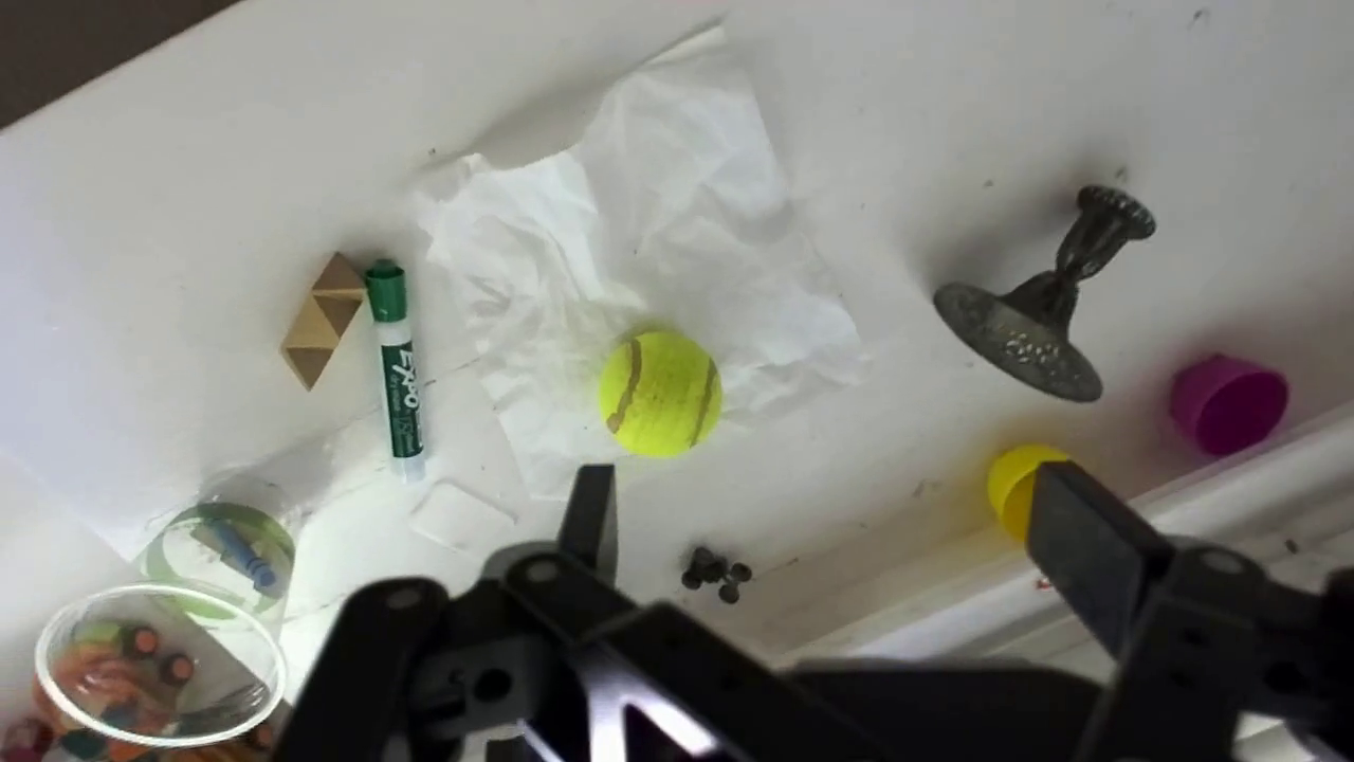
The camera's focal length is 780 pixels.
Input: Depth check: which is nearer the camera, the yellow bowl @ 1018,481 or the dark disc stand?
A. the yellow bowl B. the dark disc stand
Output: B
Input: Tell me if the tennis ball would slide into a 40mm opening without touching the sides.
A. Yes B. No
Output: B
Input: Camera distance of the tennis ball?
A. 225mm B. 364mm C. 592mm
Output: B
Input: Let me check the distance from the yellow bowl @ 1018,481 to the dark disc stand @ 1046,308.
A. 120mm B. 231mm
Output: A
